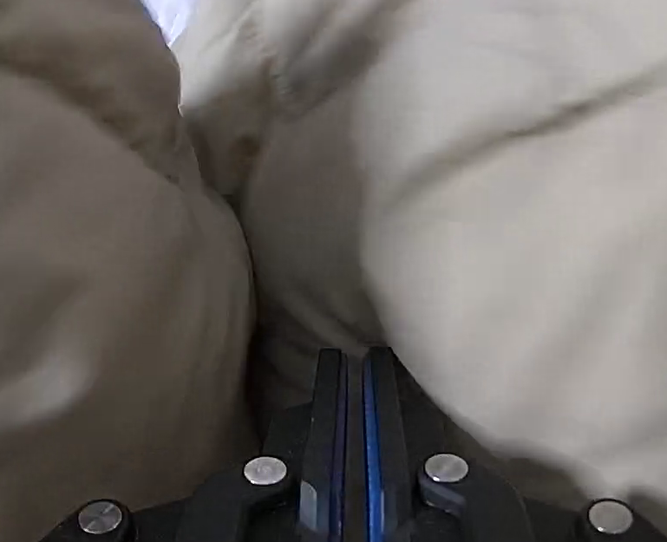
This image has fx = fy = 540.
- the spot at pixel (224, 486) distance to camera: 0.07 meters
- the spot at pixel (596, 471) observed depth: 0.09 meters
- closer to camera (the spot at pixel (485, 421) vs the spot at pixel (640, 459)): the spot at pixel (640, 459)
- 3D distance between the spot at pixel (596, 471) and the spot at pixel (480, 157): 0.07 meters
